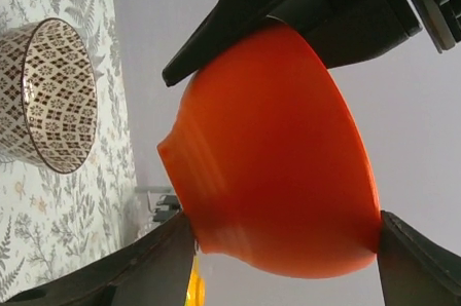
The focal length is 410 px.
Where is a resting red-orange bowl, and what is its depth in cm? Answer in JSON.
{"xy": [262, 152], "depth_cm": 12.8}
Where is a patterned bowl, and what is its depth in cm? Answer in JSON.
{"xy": [20, 101], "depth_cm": 25.0}
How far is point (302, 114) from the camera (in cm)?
12.4
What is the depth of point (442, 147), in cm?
69.0
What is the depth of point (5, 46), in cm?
25.8
